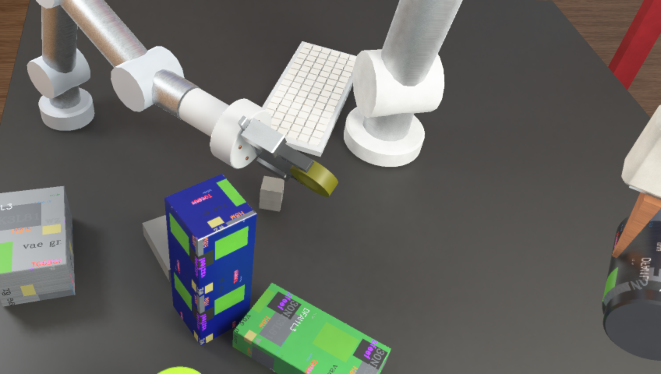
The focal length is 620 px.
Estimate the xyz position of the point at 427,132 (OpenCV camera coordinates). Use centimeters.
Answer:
(17.5, -9.8, 112.6)

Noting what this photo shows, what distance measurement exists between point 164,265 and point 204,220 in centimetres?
21.5

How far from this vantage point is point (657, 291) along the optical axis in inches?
19.22

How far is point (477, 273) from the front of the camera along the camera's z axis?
35.95 inches

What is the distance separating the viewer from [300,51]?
122.4 cm

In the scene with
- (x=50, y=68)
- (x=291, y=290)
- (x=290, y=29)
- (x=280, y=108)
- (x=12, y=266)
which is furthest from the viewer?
(x=290, y=29)

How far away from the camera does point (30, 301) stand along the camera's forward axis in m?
0.783

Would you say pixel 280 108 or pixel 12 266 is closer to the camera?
pixel 12 266

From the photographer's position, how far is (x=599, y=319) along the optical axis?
885 millimetres

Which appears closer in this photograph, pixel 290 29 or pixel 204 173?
pixel 204 173

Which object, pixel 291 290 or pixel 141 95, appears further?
pixel 291 290

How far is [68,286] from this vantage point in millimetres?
785

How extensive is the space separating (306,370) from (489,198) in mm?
461

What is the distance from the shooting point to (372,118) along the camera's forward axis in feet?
3.360

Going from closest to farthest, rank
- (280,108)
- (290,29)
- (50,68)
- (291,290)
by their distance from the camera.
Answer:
(291,290) < (50,68) < (280,108) < (290,29)

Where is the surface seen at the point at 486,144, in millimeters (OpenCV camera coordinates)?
(282, -77, 1125)

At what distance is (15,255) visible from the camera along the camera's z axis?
0.752m

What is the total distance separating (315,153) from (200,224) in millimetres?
422

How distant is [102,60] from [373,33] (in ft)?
1.816

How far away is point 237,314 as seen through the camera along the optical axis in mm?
781

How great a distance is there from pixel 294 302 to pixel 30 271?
0.318 metres

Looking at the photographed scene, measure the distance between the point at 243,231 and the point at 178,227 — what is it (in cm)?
6.8

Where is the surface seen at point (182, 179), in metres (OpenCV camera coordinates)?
(-0.230, -0.011, 0.966)
